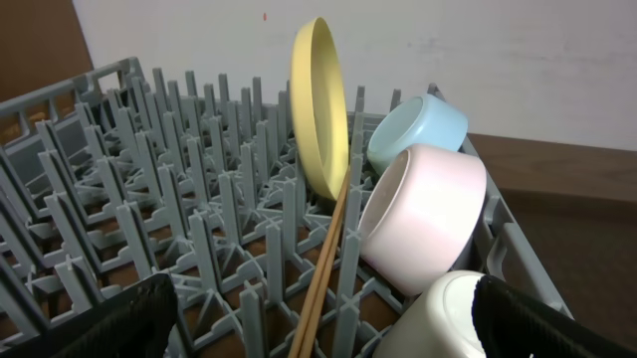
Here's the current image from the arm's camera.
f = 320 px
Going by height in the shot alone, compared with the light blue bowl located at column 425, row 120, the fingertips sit lower.
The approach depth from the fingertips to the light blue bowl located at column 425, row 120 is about 24.1cm.
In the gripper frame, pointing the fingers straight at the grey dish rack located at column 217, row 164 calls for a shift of 13.2cm left and 9.2cm down.
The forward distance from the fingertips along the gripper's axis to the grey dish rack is 30.7cm.
